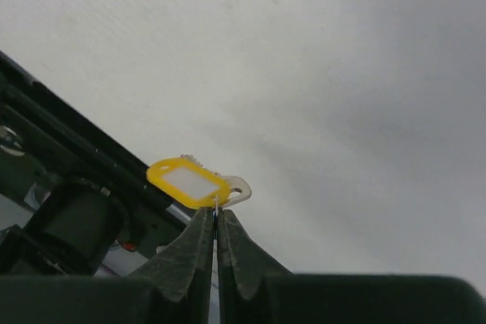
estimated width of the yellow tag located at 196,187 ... 0.019 meters
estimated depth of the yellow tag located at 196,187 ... 0.158 meters
